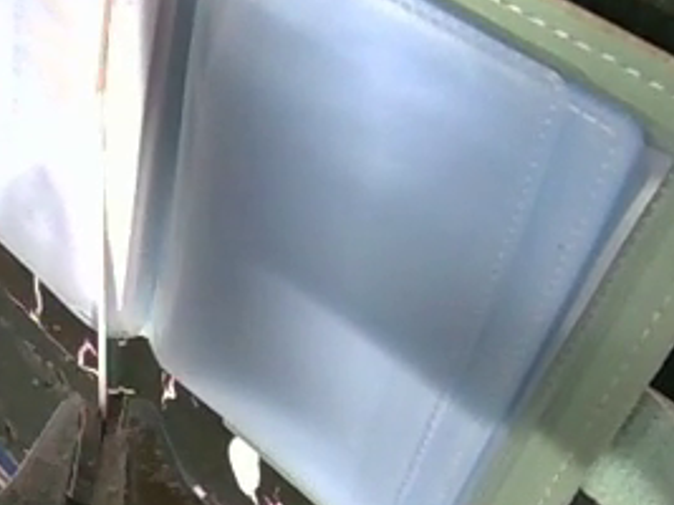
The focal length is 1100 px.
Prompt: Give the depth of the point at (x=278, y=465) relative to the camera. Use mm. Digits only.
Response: 196

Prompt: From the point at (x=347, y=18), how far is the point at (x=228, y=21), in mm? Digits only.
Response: 23

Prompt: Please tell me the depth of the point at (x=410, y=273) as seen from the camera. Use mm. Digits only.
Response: 155

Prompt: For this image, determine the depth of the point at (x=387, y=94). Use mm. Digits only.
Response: 142

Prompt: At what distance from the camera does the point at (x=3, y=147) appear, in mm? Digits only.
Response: 206

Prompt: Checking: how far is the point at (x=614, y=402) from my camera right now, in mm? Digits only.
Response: 145

